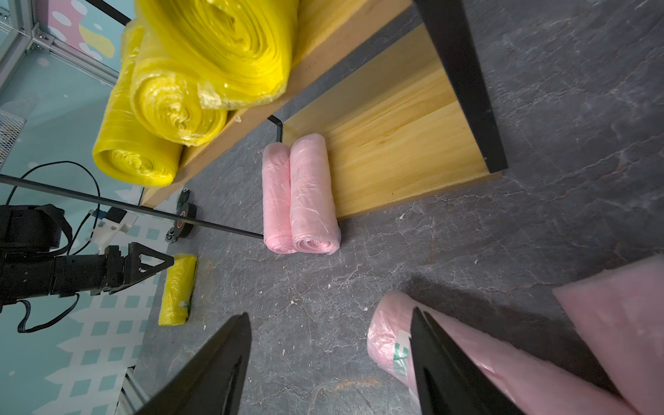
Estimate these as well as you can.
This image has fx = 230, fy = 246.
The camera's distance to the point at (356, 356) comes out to 23.0 cm.
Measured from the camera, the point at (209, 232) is 53.4 cm away.
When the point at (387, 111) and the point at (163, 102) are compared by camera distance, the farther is the point at (387, 111).
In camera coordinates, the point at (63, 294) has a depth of 37.5 cm.
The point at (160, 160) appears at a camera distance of 16.4 cm.
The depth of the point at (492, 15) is 23.5 cm.
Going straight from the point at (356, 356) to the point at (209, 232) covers 43.3 cm.
